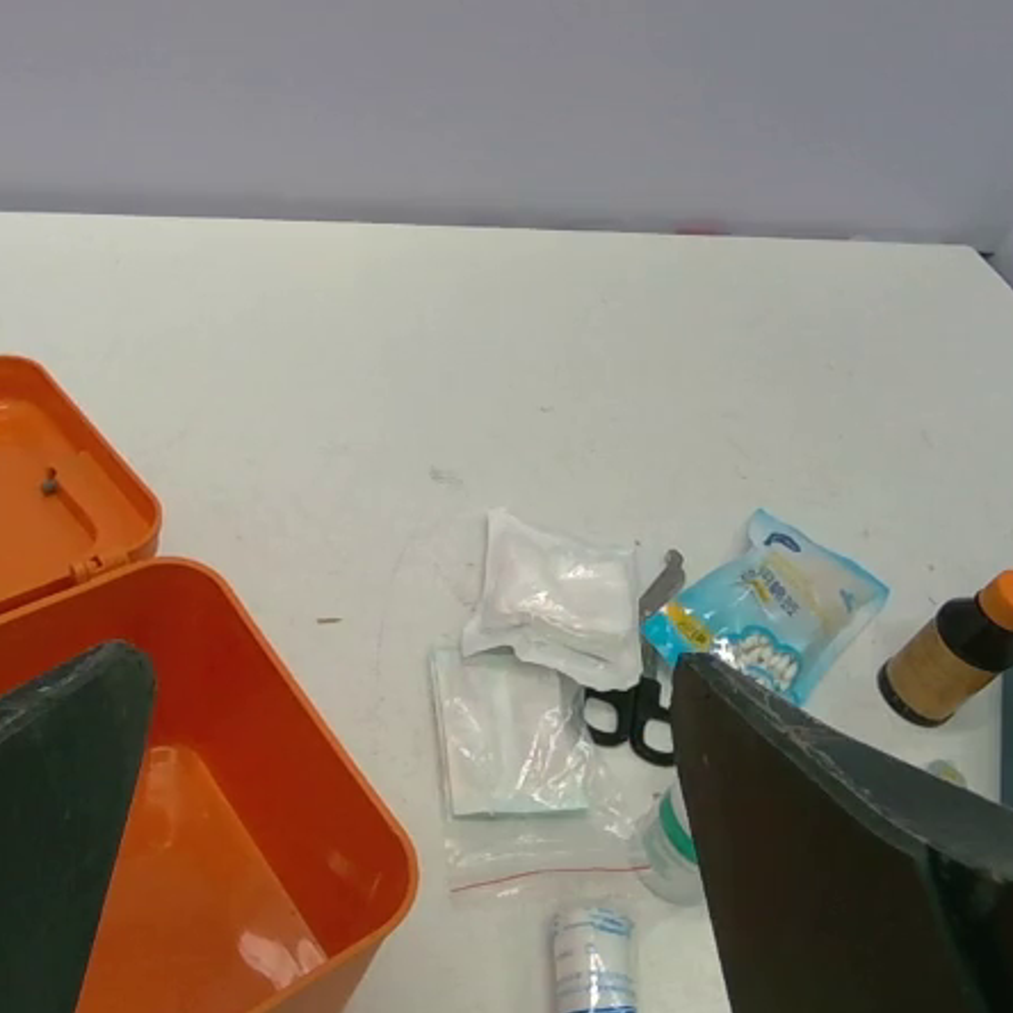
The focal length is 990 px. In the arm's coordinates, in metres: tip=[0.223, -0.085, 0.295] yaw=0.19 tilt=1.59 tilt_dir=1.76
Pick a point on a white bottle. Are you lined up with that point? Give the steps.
White bottle: pixel (669, 874)
Going straight down, the gripper lands at: (282, 996)
Error right in the picture ≈ 0.180 m
Error up in the picture ≈ 0.099 m
Picture right, in the arm's axes = (cos(yaw), sin(yaw)) = (cos(0.19), sin(0.19)) = (0.982, 0.189)
Picture up, in the arm's axes = (-sin(yaw), cos(yaw)) = (-0.189, 0.982)
Move = error right × picture right + error up × picture up = 0.180 × (0.982, 0.189) + 0.099 × (-0.189, 0.982) = (0.158, 0.131) m
New position = tip + move = (0.223, -0.085) + (0.158, 0.131) = (0.381, 0.046) m
Distance to move = √(0.158² + 0.131²) = 0.205 m
Lined up (within 0.02 m)? 0.205 ≥ 0.02, so no
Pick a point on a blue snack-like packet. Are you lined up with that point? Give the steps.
Blue snack-like packet: pixel (783, 605)
Going straight down, the gripper lands at: (282, 996)
Error right in the picture ≈ 0.261 m
Error up in the picture ≈ 0.252 m
Picture right, in the arm's axes = (cos(yaw), sin(yaw)) = (cos(0.19), sin(0.19)) = (0.982, 0.189)
Picture up, in the arm's axes = (-sin(yaw), cos(yaw)) = (-0.189, 0.982)
Move = error right × picture right + error up × picture up = 0.261 × (0.982, 0.189) + 0.252 × (-0.189, 0.982) = (0.209, 0.297) m
New position = tip + move = (0.223, -0.085) + (0.209, 0.297) = (0.432, 0.212) m
Distance to move = √(0.209² + 0.297²) = 0.363 m
Lined up (within 0.02 m)? 0.363 ≥ 0.02, so no
